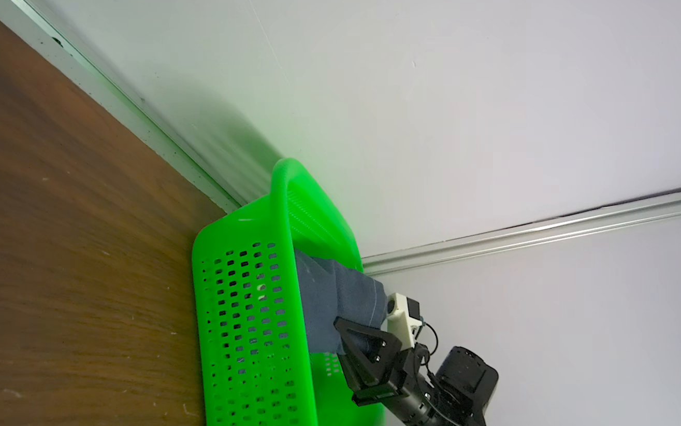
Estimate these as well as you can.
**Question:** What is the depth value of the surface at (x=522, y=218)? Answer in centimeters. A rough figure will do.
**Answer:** The surface at (x=522, y=218) sits about 58cm away.

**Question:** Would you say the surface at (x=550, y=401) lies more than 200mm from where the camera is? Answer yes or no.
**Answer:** yes

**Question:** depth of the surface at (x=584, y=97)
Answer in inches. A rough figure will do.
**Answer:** The depth is 14in.

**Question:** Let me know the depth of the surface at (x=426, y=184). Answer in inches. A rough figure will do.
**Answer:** Approximately 18in.

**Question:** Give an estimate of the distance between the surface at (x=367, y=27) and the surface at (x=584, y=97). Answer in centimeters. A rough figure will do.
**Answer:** The distance is about 24cm.

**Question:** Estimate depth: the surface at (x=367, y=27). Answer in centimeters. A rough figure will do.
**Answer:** About 26cm from the camera.

